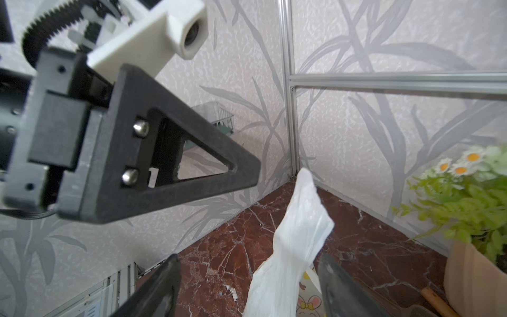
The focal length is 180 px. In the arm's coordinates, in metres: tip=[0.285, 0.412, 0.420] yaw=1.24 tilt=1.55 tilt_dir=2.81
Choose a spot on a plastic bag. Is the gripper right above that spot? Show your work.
Plastic bag: at (307, 225)
Where the gripper would land: below the picture
Gap right in the picture ≈ 0.042 m
Gap up in the picture ≈ 0.045 m
Picture right, in the arm's axes = (cos(yaw), sin(yaw)) = (cos(1.24), sin(1.24)) = (0.325, 0.946)
Picture up, in the arm's axes = (-sin(yaw), cos(yaw)) = (-0.946, 0.325)
Move = gap right × picture right + gap up × picture up = 0.042 × (0.325, 0.946) + 0.045 × (-0.946, 0.325) = (-0.029, 0.054) m
Target = tip + move = (0.285, 0.412) + (-0.029, 0.054) = (0.256, 0.466) m
Distance to move = √((-0.029)² + 0.054²) = 0.061 m
Lined up (within 0.02 m)? 0.061 ≥ 0.02, so no
